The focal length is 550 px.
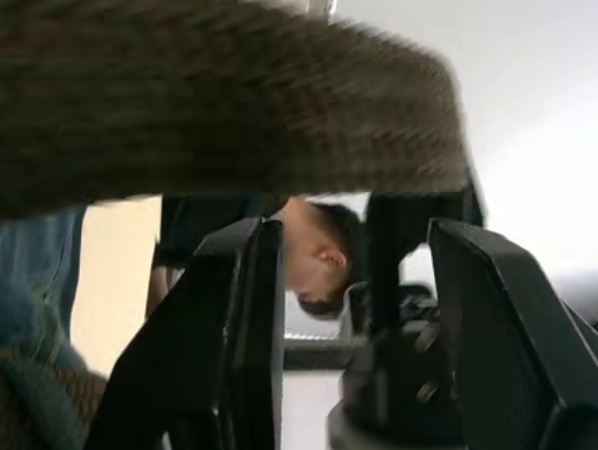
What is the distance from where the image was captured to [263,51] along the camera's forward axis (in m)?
0.075

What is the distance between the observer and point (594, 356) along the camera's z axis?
60mm

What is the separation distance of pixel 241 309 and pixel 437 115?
5.2 centimetres

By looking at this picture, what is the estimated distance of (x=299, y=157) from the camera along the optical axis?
3.15 inches

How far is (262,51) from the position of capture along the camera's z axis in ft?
0.245

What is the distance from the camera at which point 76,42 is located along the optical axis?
64mm

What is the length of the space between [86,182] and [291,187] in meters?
0.028

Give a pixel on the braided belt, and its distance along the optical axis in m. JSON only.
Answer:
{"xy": [160, 101], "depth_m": 0.068}

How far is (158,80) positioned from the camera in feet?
0.223

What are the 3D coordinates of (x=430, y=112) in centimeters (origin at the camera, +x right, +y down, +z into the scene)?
(2.3, -2.0, 9.6)

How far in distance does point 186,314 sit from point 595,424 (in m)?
0.046

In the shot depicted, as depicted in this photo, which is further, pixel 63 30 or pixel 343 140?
pixel 343 140

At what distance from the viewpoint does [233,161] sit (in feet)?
0.245

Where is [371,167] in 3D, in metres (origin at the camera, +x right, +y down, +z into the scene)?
(0.012, -0.009, 0.088)

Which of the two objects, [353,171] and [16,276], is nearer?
[353,171]

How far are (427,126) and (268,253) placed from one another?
0.039m

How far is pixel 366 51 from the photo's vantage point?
0.085 metres

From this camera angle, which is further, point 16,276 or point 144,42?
point 16,276
